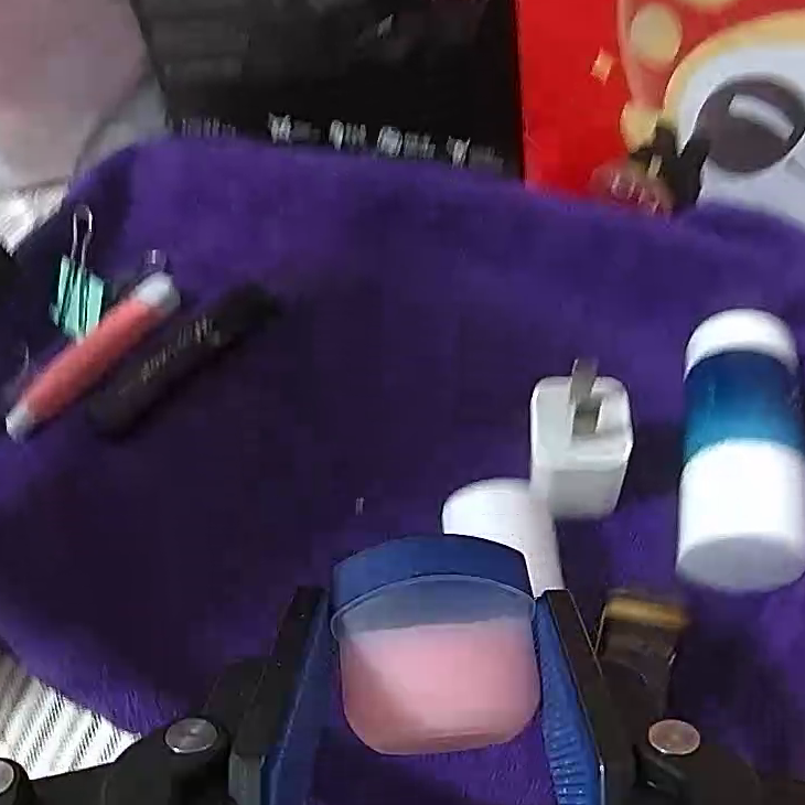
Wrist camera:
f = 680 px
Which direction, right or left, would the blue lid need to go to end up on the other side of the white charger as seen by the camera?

right

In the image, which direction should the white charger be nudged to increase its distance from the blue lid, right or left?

right

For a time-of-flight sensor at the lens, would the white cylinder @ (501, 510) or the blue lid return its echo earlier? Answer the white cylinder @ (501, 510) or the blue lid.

the blue lid

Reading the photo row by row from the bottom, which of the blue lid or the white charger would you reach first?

the blue lid

